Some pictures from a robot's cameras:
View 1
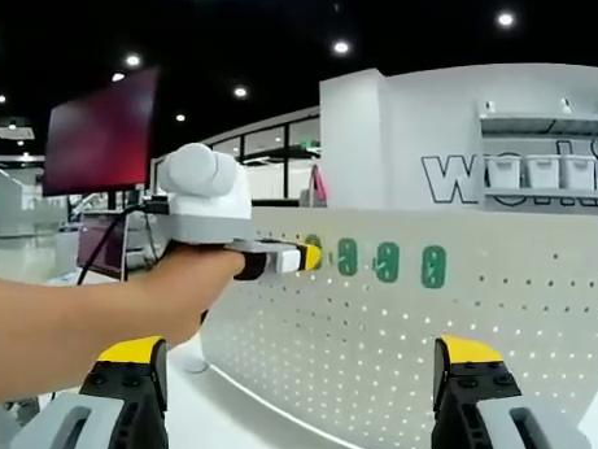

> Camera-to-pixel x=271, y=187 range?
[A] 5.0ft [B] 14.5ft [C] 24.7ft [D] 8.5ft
B
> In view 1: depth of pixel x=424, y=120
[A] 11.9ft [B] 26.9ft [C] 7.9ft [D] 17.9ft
C
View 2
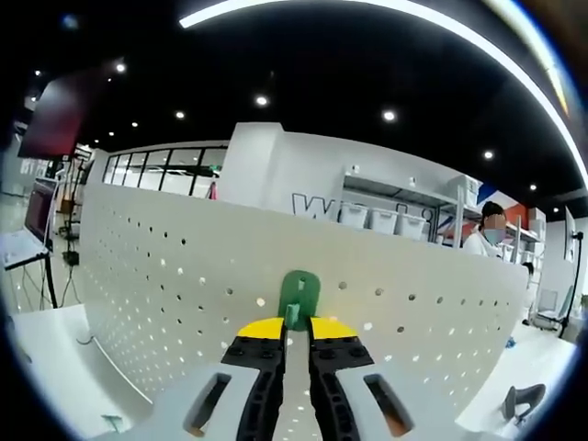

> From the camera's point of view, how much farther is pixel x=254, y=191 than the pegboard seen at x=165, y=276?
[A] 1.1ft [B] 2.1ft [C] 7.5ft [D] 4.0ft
C
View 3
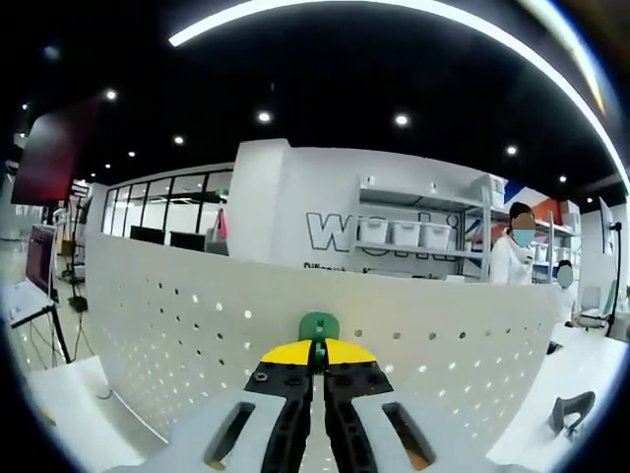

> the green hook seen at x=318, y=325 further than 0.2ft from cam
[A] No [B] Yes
B
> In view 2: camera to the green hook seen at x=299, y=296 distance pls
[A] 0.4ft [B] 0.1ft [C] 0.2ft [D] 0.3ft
A
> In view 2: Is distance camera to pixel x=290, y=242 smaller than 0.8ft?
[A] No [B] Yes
B
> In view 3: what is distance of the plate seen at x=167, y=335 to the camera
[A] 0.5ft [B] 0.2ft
A
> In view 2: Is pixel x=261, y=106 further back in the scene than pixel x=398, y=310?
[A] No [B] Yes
B
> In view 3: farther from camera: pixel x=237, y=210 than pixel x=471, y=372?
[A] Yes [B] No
A
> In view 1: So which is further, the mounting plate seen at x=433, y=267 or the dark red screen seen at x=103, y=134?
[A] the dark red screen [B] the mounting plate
A
